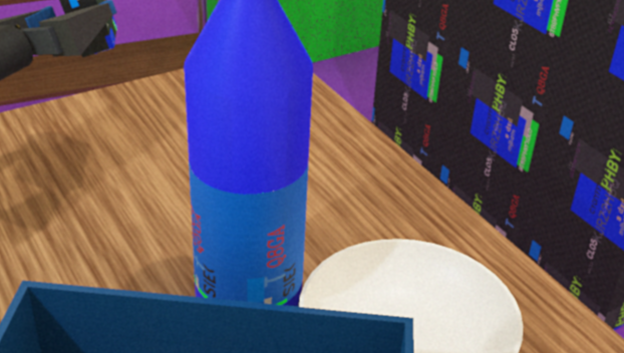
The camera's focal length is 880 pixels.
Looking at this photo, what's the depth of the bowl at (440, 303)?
741 mm
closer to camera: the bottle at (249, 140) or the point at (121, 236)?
the bottle at (249, 140)
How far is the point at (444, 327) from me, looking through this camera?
723 mm
